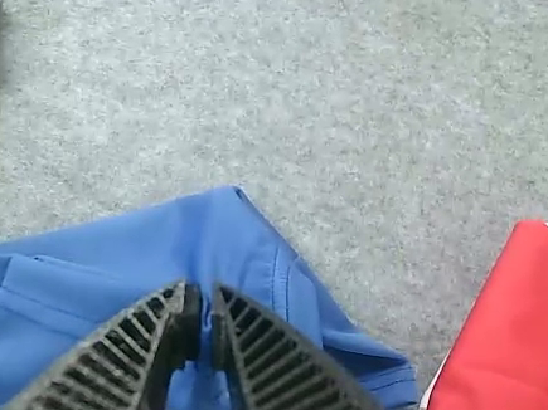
Report the depth value at the surface at column 355, row 172.
A. 36 cm
B. 26 cm
C. 51 cm
Answer:
A
Please determine how far apart the surface at column 35, row 122 and the surface at column 481, row 180 are.
A. 7 cm
B. 14 cm
C. 28 cm
D. 57 cm
Answer:
C
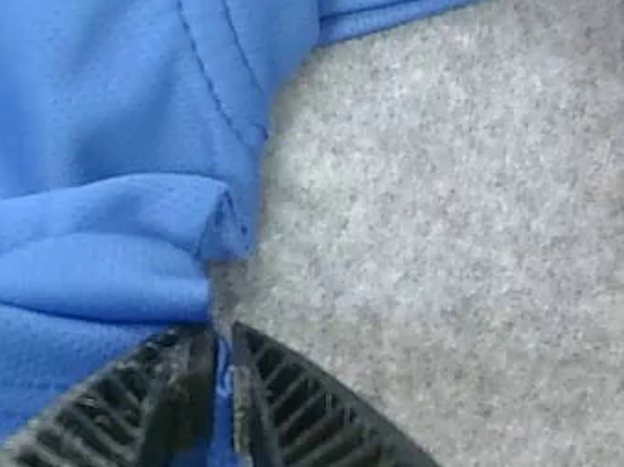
Report the depth value at the surface at column 221, row 57.
A. 12 cm
B. 8 cm
C. 5 cm
Answer:
A
Please determine how far apart the surface at column 380, row 30 and the surface at column 186, row 32 are.
A. 4 cm
B. 2 cm
Answer:
A
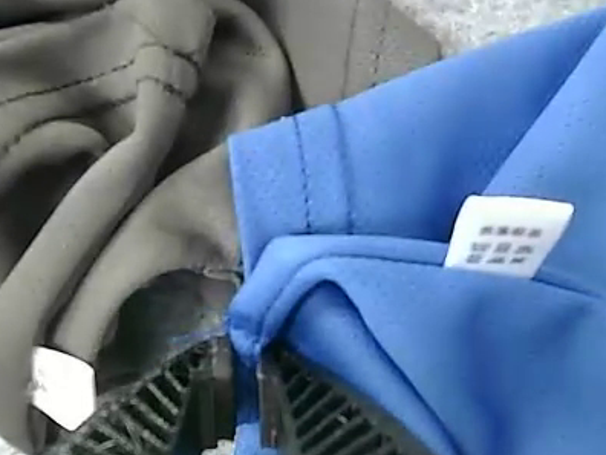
Report the depth value at the surface at column 23, row 396.
A. 18 cm
B. 12 cm
Answer:
B
Please determine how far apart the surface at column 505, row 222 and the surface at column 35, row 198 are.
A. 8 cm
B. 16 cm
C. 32 cm
Answer:
A
